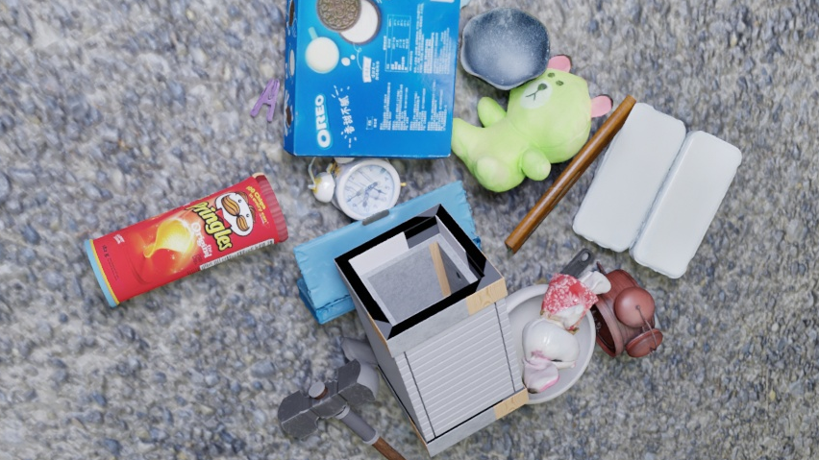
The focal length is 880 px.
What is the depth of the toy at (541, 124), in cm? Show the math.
Opposite edges: (470, 172), (584, 79)
True size ~ 18.5 cm
Size in pixels = sqrt((584 - 470)**2 + (172 - 79)**2) = 147 px
Distance = focal length * true size / size in pixels = 880 * 18.5 / 147 = 110.7 cm
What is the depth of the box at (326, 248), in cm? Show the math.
Opposite edges: (297, 288), (472, 216)
True size ~ 23.7 cm
Size in pixels = sqrt((472 - 297)**2 + (288 - 216)**2) = 189 px
Distance = focal length * true size / size in pixels = 880 * 23.7 / 189 = 110.3 cm
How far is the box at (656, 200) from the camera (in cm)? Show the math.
Opposite edges: (680, 120), (614, 251)
True size ~ 20.8 cm
Size in pixels = sqrt((680 - 614)**2 + (251 - 120)**2) = 147 px
Distance = focal length * true size / size in pixels = 880 * 20.8 / 147 = 124.5 cm
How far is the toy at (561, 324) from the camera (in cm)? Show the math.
Opposite edges: (587, 271), (533, 393)
True size ~ 17.7 cm
Size in pixels = sqrt((587 - 533)**2 + (393 - 271)**2) = 133 px
Distance = focal length * true size / size in pixels = 880 * 17.7 / 133 = 117.1 cm
